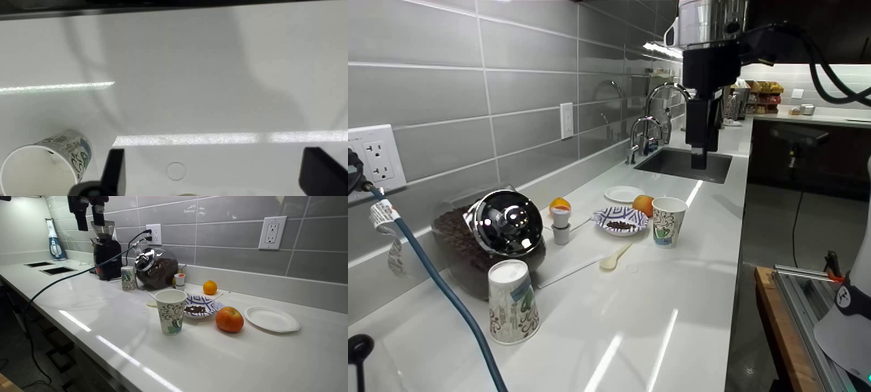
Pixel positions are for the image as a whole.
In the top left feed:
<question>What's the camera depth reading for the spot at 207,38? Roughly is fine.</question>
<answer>17 inches</answer>
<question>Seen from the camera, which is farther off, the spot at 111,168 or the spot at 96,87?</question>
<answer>the spot at 96,87</answer>
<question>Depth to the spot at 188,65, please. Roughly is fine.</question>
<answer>17 inches</answer>
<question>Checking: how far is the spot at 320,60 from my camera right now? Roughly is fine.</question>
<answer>17 inches</answer>
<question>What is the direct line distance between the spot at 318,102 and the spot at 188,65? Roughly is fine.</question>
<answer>7 inches</answer>
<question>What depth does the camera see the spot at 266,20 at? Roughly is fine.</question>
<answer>17 inches</answer>
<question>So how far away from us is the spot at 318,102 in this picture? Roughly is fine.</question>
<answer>17 inches</answer>
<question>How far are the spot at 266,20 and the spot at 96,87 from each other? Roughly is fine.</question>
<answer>9 inches</answer>
